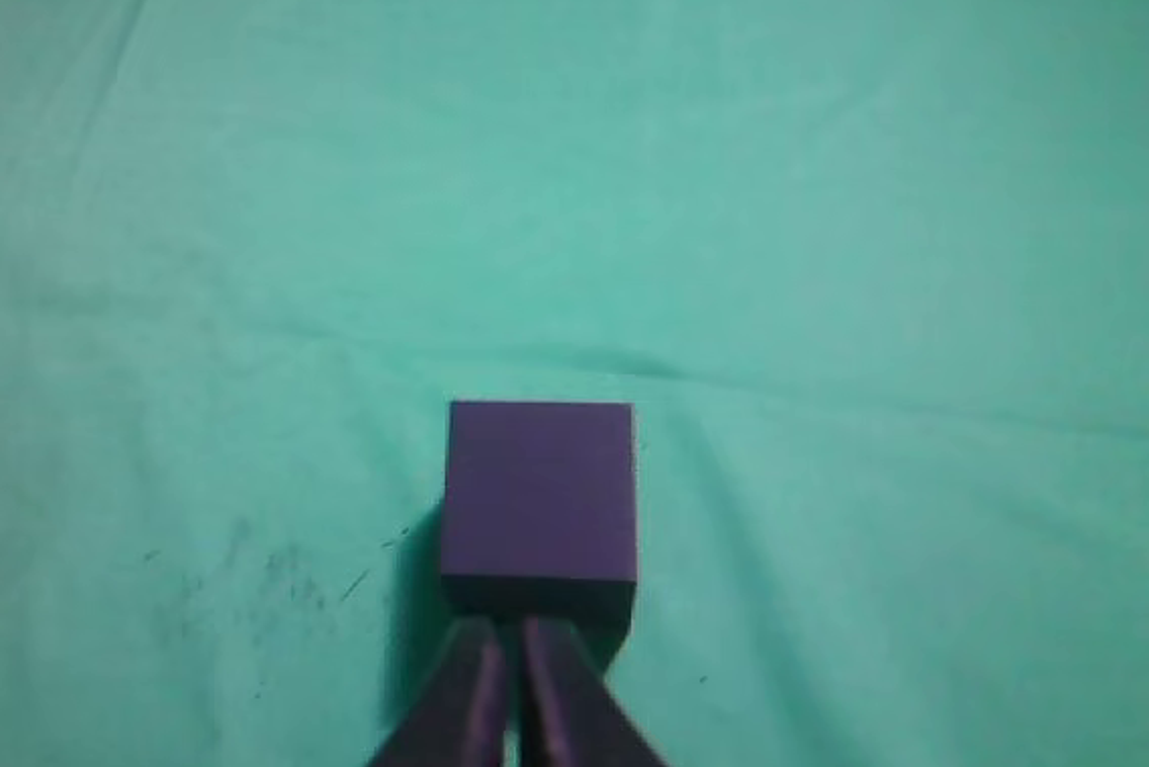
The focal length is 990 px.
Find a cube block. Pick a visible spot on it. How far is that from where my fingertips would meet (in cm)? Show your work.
Where the fingertips would meet: at (500, 611), depth ≈ 12.1 cm
Cube block: at (541, 490), depth ≈ 27.8 cm
Ahead = object depth - fingertip depth = 27.8 - 12.1 = 15.7 cm
Right of the fingertips ≈ 1.0 cm
Down from the fingertips ≈ -0.1 cm
Total distance = sqrt(ahead^2 + right^2 + down^2) = sqrt(15.7^2 + 1.0^2 + (-0.1)^2) = 15.7 cm
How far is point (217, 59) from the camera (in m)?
0.44
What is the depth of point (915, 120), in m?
0.40
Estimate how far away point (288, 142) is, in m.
0.42
